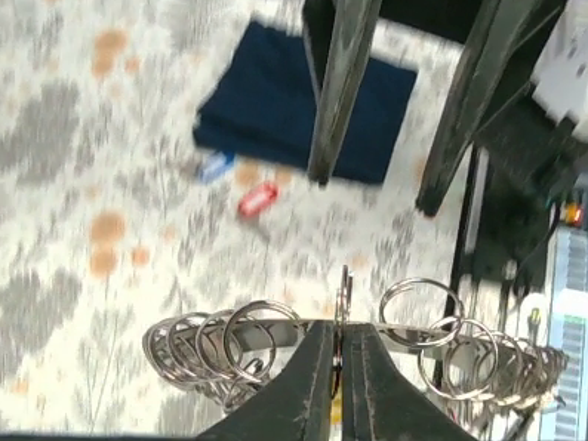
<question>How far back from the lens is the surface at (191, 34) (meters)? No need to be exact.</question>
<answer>0.77 meters</answer>
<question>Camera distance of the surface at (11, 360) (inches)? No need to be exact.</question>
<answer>23 inches</answer>
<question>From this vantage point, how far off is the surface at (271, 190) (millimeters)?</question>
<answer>630 millimeters</answer>
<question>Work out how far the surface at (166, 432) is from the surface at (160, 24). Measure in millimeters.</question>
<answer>524 millimeters</answer>
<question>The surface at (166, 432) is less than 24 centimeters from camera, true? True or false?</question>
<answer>False</answer>
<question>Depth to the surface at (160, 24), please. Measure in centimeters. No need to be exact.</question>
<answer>79 centimeters</answer>
